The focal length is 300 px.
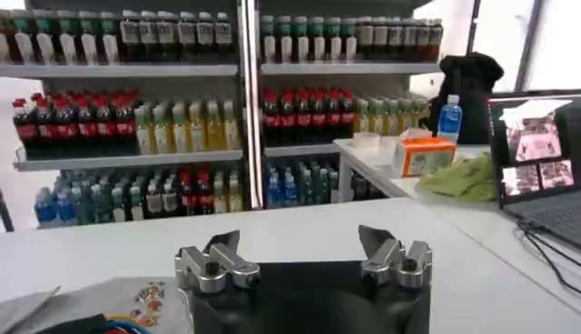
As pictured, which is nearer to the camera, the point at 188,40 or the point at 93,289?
the point at 93,289

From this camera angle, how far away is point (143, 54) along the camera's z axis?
1.209 metres

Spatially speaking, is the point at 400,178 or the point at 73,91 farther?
the point at 73,91

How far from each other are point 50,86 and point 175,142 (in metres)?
0.717

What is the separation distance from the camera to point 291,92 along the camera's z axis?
53.90 inches

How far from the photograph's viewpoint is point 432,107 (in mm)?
1227

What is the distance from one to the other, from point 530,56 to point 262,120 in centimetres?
209.9

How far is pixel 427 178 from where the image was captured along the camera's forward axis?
2.409ft

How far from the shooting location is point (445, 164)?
828 mm

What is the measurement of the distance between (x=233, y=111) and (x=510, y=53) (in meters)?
2.036

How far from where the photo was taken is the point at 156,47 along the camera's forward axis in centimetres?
120.3

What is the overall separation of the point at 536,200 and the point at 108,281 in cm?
80.1

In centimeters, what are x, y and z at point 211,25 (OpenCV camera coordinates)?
(-33.6, -59.3, 120.9)

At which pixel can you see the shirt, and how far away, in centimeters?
(119, 303), 33.4 centimeters

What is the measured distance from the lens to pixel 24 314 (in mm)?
315

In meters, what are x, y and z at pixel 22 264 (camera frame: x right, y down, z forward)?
(-0.418, 0.141, 0.458)

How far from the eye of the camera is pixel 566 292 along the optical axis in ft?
1.309

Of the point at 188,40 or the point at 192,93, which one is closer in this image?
the point at 188,40
